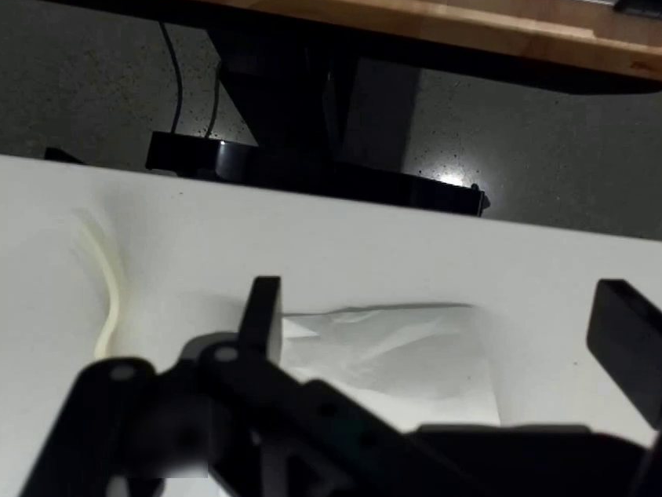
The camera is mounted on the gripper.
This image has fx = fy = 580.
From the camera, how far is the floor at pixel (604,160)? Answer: 1.09 meters
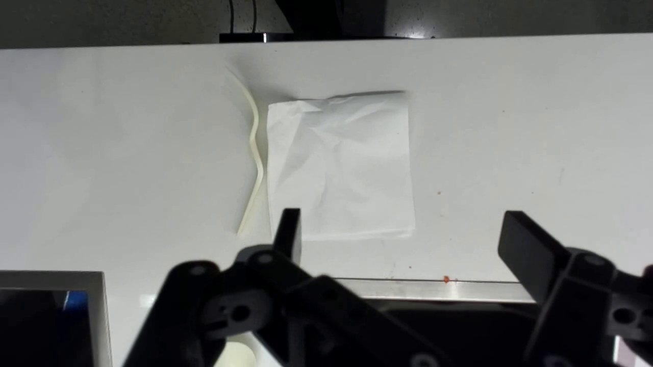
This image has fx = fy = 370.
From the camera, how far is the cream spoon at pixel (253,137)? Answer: 0.31 meters
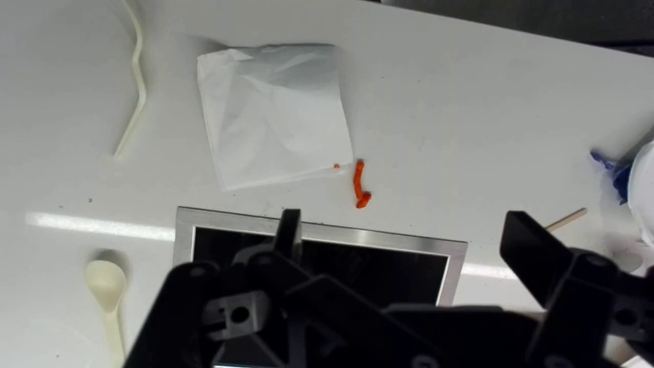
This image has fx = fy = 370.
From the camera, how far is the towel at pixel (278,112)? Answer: 0.33 meters
